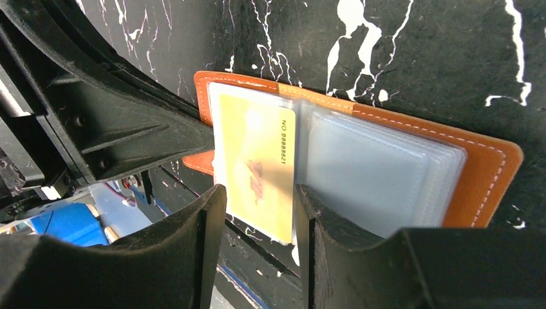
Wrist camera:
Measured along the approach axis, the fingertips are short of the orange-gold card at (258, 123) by 1 in.
